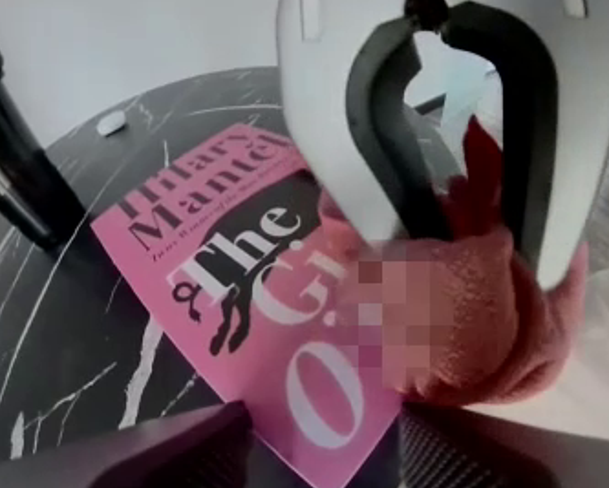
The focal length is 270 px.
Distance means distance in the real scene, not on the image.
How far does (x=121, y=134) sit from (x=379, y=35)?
0.469 metres

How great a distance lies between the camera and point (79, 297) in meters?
0.184

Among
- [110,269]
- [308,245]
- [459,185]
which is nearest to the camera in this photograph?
[459,185]

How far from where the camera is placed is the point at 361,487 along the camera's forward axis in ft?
0.295

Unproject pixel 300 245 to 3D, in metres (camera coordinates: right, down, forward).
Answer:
(-0.002, 0.001, 0.144)

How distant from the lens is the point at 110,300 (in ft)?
0.579

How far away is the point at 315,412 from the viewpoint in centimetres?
9.0

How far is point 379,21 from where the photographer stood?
71mm

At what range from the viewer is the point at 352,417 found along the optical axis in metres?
0.087

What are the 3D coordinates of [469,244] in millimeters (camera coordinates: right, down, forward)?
(49, -1, 74)

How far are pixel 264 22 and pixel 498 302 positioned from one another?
1009 mm

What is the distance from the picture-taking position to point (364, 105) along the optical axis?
0.280ft

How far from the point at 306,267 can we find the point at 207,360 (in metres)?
0.062

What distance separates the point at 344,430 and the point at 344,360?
26 mm

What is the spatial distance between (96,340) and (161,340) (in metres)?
0.056

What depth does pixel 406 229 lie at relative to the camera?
0.099 meters

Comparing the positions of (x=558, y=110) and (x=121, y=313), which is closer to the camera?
(x=558, y=110)

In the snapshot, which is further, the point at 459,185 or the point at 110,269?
the point at 110,269

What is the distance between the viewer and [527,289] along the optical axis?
7.5 centimetres

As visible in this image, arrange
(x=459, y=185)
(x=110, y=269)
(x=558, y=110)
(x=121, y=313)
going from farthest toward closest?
(x=110, y=269), (x=121, y=313), (x=459, y=185), (x=558, y=110)

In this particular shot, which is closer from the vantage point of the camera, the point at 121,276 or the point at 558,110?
the point at 558,110

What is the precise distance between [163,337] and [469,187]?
18.3 cm

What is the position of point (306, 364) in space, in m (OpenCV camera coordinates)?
(0.000, 0.048, 0.103)
